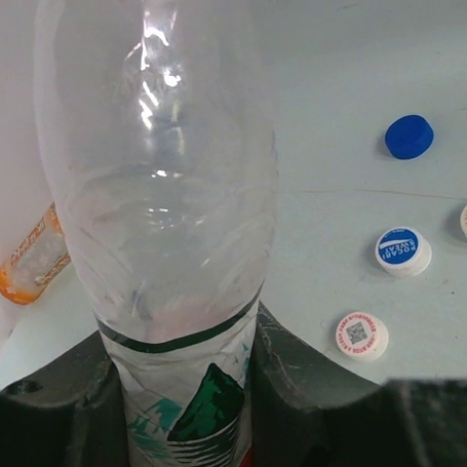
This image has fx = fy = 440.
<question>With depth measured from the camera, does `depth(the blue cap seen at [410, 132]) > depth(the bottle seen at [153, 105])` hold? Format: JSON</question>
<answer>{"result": "yes"}</answer>
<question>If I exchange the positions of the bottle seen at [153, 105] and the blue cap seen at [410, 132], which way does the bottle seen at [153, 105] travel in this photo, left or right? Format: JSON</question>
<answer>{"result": "right"}</answer>
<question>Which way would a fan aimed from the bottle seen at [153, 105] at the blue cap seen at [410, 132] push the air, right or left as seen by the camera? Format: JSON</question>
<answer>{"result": "right"}</answer>
